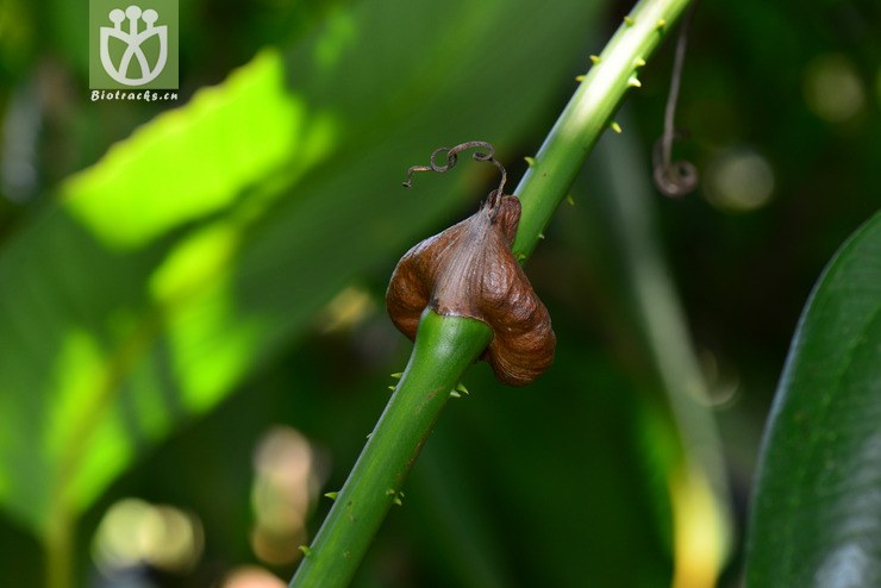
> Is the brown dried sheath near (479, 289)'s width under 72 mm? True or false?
true
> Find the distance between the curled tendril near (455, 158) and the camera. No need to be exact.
around 0.37 m
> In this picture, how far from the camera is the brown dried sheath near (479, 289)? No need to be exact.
around 0.32 m
